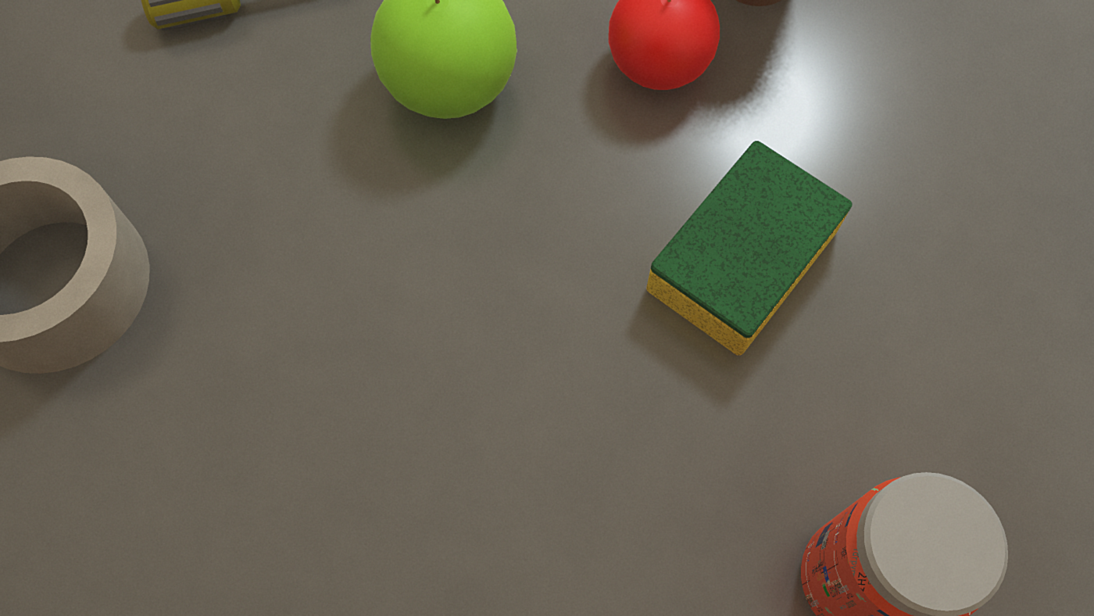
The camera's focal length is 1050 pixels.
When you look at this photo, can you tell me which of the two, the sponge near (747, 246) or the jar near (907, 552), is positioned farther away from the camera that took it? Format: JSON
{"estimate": "sponge"}
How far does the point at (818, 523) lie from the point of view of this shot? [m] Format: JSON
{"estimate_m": 0.53}
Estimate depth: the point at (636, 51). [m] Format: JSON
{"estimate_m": 0.58}
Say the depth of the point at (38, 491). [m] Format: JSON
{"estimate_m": 0.54}
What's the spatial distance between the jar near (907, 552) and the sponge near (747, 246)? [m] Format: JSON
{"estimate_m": 0.19}
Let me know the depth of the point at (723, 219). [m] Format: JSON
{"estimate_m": 0.56}
